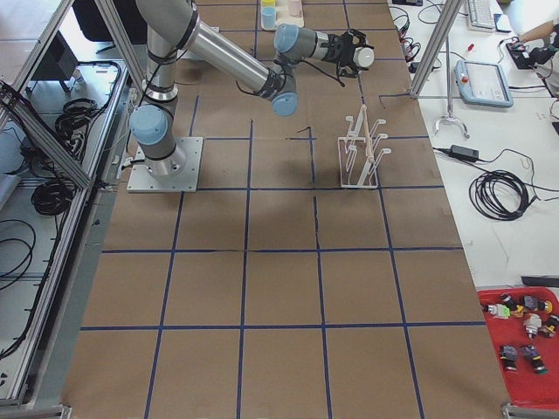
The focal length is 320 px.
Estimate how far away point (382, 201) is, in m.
1.15
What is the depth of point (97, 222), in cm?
196.9
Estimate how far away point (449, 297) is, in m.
0.98
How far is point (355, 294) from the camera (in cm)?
98.7
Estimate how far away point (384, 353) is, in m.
0.91
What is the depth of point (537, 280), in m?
1.05
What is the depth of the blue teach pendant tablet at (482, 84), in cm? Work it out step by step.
Edge pixels: (457, 81), (507, 86)
Physical size ~ 23.2 cm
Size in the image = sqrt((507 - 457)**2 + (86 - 81)**2) = 50 px
Distance = focal length * physical size / size in the image = 320 * 23.2 / 50 = 148.5 cm
